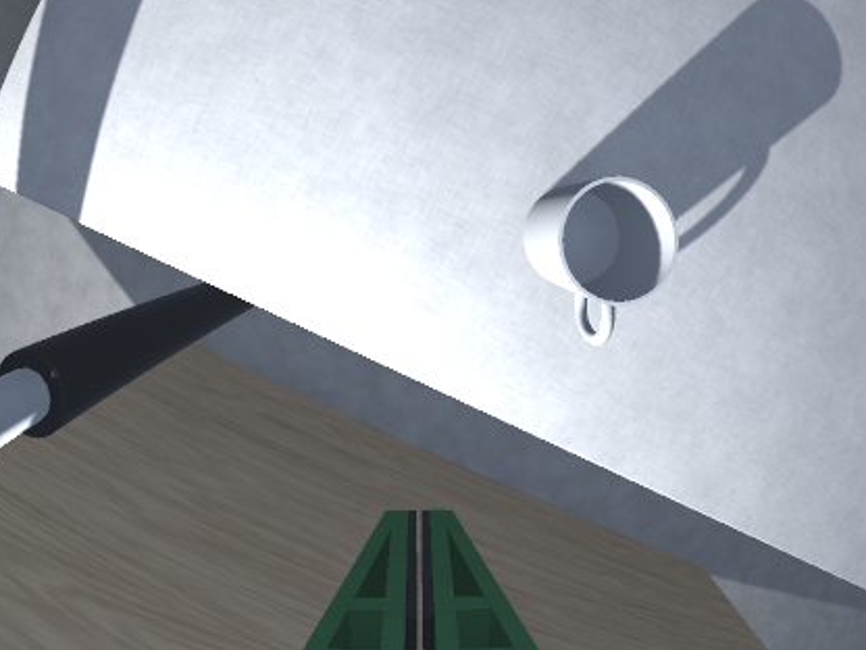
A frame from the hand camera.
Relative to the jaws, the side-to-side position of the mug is 16 centimetres to the right.
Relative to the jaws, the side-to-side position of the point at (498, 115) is 7 centimetres to the right.
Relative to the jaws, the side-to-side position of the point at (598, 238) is 15 centimetres to the right.
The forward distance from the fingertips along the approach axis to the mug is 40 centimetres.
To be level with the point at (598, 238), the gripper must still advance 40 centimetres.
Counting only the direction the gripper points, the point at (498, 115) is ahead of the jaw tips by 40 centimetres.
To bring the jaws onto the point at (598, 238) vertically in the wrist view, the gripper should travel 4 centimetres up.
